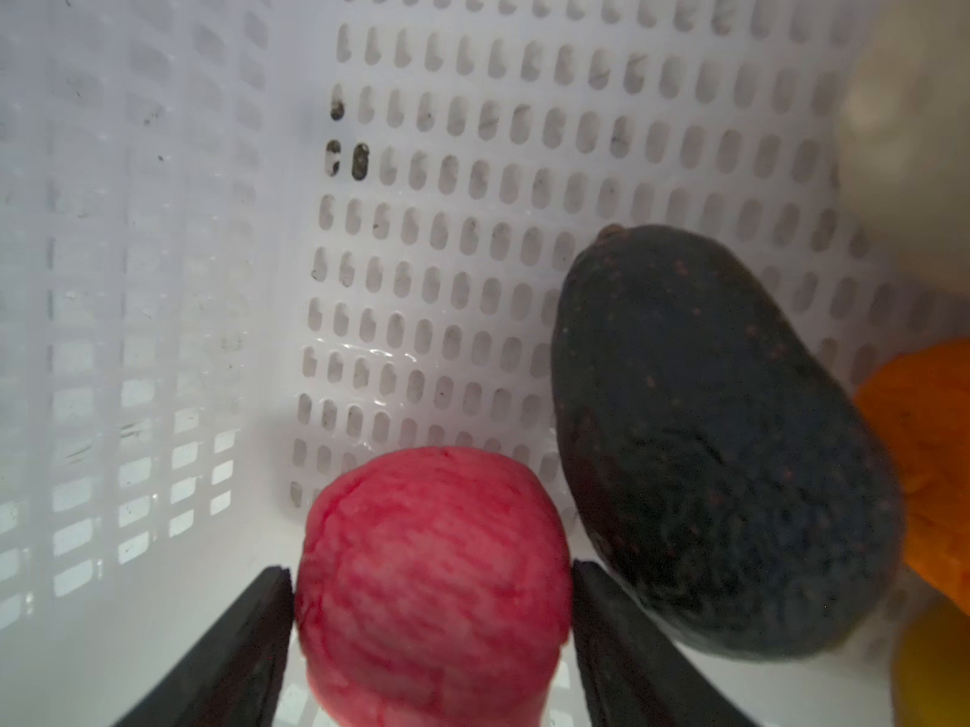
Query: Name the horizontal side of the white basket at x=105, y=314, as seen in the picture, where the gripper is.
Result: Right.
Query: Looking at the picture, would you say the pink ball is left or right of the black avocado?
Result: Left.
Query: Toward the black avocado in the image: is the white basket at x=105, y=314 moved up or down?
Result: Down.
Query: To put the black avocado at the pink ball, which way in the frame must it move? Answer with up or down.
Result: Down.
